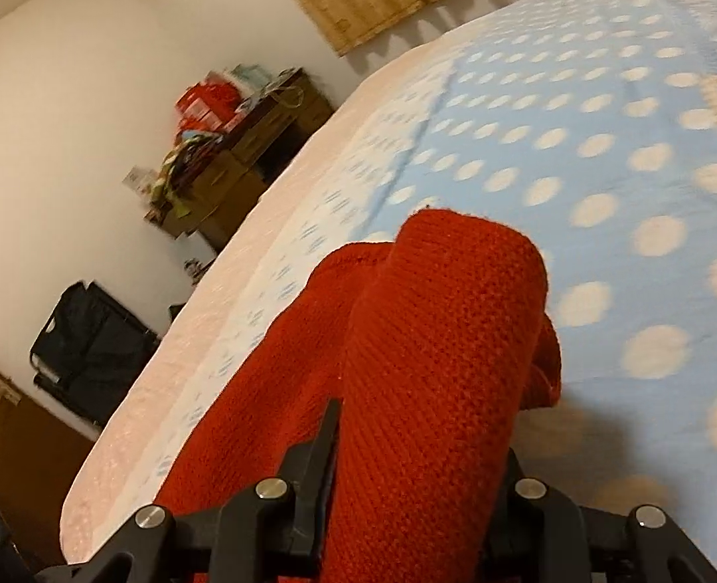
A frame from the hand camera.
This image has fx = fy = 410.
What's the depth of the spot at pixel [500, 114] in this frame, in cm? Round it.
Roughly 39 centimeters from the viewpoint.
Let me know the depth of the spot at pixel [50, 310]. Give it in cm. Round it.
167 centimeters, roughly.
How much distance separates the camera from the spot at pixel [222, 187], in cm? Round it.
181 centimeters or so.
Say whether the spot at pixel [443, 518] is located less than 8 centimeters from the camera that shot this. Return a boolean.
True
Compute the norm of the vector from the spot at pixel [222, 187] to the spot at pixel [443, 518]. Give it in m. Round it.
approx 1.93 meters
